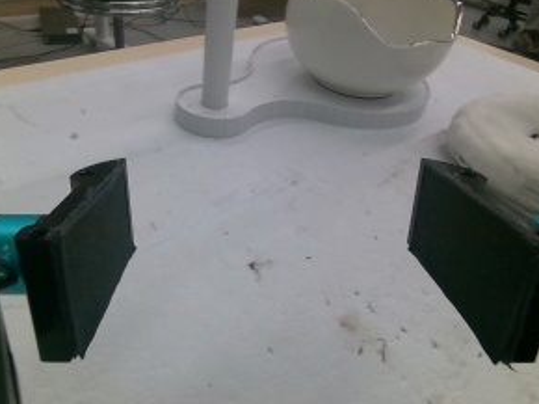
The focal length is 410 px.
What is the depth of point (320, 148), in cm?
29.8
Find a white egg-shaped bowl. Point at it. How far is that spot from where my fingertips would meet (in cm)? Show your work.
Where the fingertips would meet: pixel (270, 207), depth ≈ 11.4 cm
White egg-shaped bowl: pixel (407, 25), depth ≈ 35.5 cm
Forward = object depth − fingertip depth = 35.5 − 11.4 = 24.1 cm
Right of the fingertips ≈ 14.2 cm
Down from the fingertips ≈ -14.5 cm
Straight-line distance = √(forward² + right² + down²) = √(24.1² + 14.2² + (-14.5)²) = 31.5 cm
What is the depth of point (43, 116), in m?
0.290
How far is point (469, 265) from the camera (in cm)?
8.3
